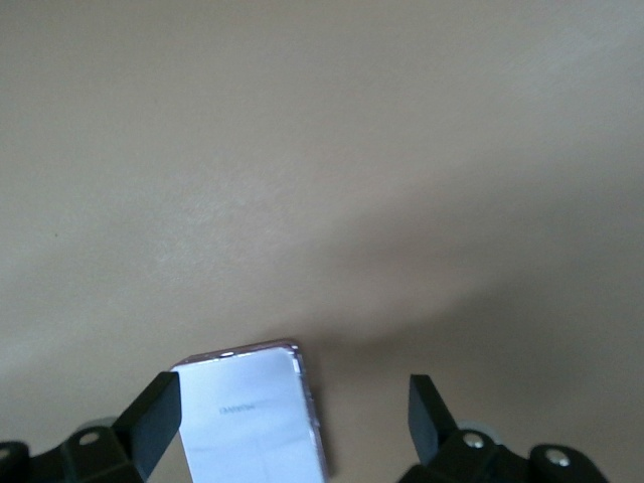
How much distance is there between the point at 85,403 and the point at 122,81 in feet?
0.635

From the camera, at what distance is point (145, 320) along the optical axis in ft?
0.752

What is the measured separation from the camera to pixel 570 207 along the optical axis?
0.210 metres

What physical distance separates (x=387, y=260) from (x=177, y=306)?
4.92 inches

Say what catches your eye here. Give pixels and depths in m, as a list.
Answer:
- phone (257, 419): 0.209 m

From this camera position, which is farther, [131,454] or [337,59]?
[337,59]

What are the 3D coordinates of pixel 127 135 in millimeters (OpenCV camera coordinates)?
(-115, -63, 226)

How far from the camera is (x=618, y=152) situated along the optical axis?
0.207 m

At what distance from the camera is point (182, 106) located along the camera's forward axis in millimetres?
223

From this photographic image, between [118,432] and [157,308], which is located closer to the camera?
[118,432]

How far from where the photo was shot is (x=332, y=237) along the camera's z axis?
220 millimetres

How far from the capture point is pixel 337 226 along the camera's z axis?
21.9 centimetres

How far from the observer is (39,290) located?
23.3 cm

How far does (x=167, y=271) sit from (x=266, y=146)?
0.303 ft

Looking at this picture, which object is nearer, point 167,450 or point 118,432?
point 118,432

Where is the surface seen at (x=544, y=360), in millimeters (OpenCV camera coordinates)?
(122, 65, 214)

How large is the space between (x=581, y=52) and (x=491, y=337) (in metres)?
0.161

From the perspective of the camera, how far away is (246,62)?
0.719 ft
